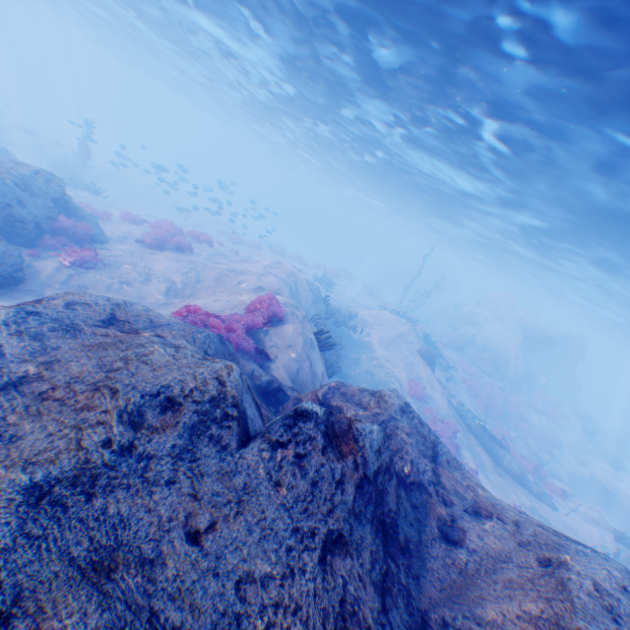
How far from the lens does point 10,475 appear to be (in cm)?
279

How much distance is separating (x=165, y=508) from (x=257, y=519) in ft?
3.04

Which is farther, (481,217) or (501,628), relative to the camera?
(481,217)

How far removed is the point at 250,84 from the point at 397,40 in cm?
1777

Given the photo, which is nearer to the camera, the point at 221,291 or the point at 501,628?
the point at 501,628

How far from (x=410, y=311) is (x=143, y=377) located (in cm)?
3902

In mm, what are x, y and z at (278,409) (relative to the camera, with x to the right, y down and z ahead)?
(-842, 2145, 7188)

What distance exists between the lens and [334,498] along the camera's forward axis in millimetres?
3773

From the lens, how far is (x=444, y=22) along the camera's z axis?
8867 millimetres

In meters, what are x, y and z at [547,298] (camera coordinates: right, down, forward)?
(33.26, -2.32, 45.00)

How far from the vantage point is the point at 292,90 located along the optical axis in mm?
20484

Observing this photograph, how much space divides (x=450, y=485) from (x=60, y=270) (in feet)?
42.2

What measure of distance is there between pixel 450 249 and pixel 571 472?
3454 centimetres

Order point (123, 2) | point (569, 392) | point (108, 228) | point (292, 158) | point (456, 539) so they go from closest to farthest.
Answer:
1. point (456, 539)
2. point (108, 228)
3. point (123, 2)
4. point (569, 392)
5. point (292, 158)

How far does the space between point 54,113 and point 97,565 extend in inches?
3174

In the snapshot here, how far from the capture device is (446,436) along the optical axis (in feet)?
50.3

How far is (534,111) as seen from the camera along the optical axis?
33.9 ft

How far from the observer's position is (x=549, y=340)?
3312 centimetres

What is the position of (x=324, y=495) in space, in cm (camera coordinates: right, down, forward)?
(11, 215, 375)

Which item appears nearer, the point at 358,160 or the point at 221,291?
the point at 221,291

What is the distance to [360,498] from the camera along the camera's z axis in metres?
4.01

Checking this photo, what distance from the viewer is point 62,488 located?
285 centimetres

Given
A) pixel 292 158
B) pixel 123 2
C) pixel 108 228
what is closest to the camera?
pixel 108 228
